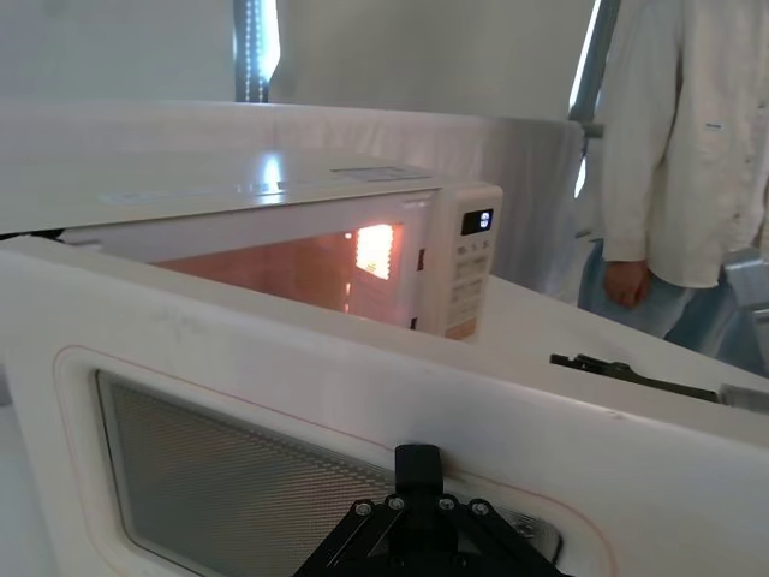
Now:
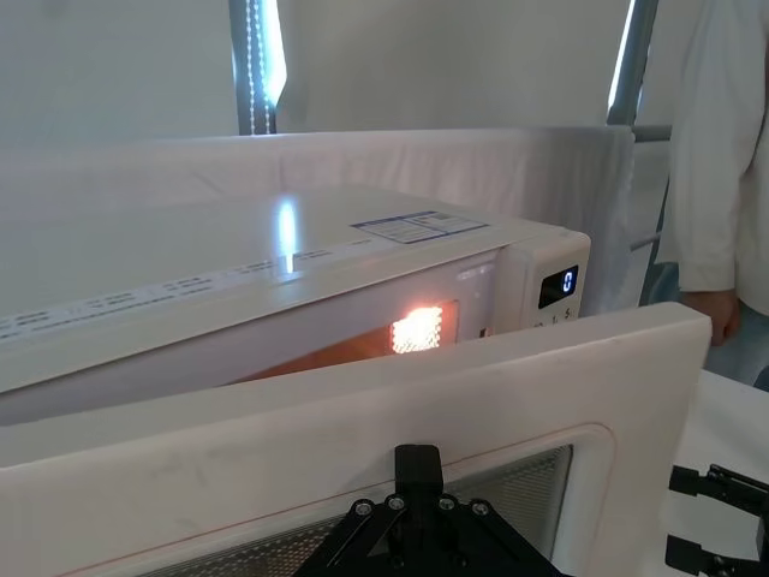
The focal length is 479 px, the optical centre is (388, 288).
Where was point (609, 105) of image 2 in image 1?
[571, 104]
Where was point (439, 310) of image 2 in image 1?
[390, 231]
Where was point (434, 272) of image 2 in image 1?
[385, 198]
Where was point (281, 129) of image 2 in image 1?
[273, 100]
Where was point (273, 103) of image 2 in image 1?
[266, 79]
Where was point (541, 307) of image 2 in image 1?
[463, 234]
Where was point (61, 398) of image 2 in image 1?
[164, 229]
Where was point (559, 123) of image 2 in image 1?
[522, 116]
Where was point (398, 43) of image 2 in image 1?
[378, 33]
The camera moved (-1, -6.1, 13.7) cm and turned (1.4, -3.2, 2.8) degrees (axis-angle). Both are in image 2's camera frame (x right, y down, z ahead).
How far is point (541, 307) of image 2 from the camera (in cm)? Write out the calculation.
Same point in image 1: (463, 234)
Lens distortion: small
Without the rotation = (463, 234) rotated by (-1.4, 3.2, -2.8) degrees = (488, 241)
Parallax in y = 241 - 307 = -66 px
Pixels from centre = 241 - 288 = -47 px
Depth = (focal length * move down - pixels from centre * move ahead) / parallax = (479 * (-6.1) - (-47) * 13.7) / (-66) = (-2921.9 - (-643.9)) / (-66) = -2278 / (-66) = 34.5 cm
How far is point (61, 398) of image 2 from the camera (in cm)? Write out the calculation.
Same point in image 1: (164, 229)
Lens distortion: small
Without the rotation = (164, 229) rotated by (-1.4, 3.2, -2.8) degrees = (194, 252)
Parallax in y = 252 - 398 = -146 px
Pixels from centre = 252 - 288 = -36 px
Depth = (focal length * move down - pixels from centre * move ahead) / parallax = (479 * (-6.1) - (-36) * 13.7) / (-146) = (-2921.9 - (-493.2)) / (-146) = -2428.7 / (-146) = 16.6 cm
